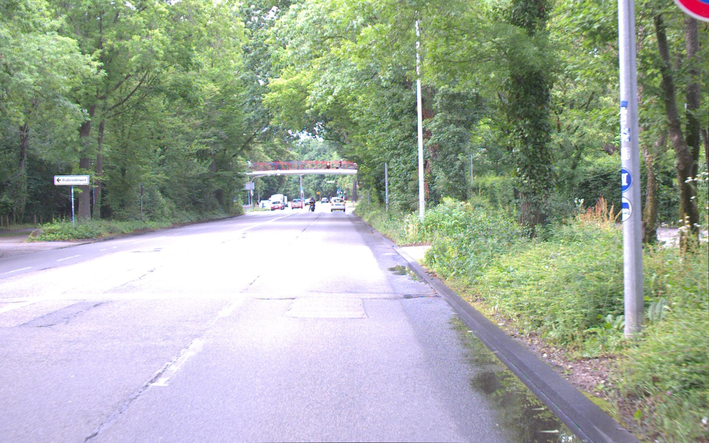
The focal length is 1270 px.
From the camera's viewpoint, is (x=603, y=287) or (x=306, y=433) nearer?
(x=306, y=433)

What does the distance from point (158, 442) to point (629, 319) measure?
16.0 feet

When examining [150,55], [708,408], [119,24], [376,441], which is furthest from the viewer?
[119,24]

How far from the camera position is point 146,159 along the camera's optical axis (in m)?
70.3

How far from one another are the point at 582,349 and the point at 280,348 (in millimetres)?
3048

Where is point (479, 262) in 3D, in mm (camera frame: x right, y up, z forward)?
(1871, -660, 18620)

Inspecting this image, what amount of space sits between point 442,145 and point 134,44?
17832mm

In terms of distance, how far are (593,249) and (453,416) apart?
271 inches

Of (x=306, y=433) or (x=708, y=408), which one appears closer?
(x=708, y=408)

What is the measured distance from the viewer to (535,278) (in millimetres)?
14114

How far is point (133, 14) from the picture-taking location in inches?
2138

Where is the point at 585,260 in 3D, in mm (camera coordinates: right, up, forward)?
(2393, -443, 12948)

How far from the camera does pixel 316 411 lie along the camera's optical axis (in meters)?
8.78

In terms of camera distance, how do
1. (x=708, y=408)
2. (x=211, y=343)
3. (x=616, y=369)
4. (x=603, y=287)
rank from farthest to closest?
(x=211, y=343), (x=603, y=287), (x=616, y=369), (x=708, y=408)

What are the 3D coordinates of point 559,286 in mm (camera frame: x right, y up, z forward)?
(2075, -695, 12682)

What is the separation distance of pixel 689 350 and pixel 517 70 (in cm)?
1171

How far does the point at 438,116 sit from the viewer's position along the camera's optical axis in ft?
140

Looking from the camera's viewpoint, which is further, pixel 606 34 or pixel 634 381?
pixel 606 34

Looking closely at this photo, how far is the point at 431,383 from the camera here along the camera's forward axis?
407 inches

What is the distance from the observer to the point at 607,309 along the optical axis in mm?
11496

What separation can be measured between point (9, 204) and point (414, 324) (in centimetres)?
6207

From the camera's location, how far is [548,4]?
20.2 m

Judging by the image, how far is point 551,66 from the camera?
19.1m
